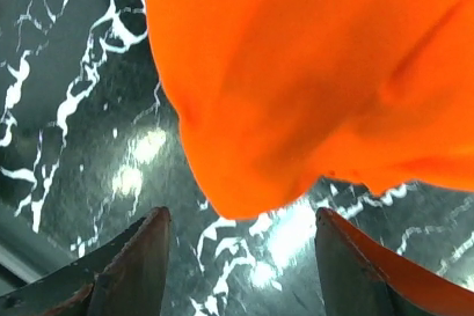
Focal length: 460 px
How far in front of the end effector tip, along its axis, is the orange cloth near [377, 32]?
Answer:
Around 2.4 centimetres
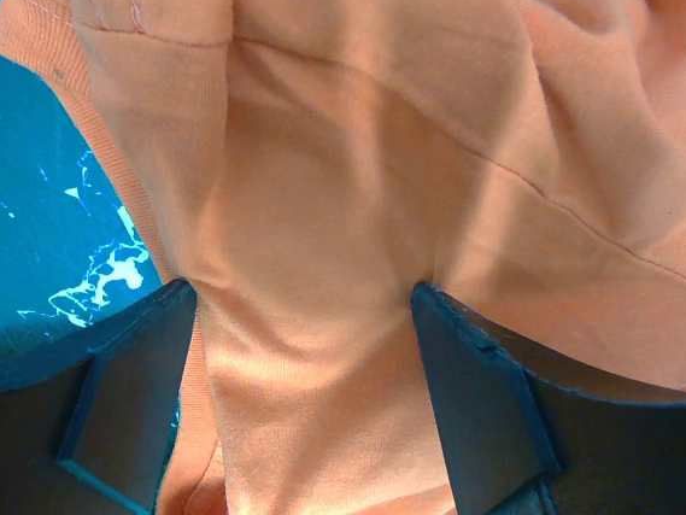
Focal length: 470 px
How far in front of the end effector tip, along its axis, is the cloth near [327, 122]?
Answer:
Around 1.3 centimetres
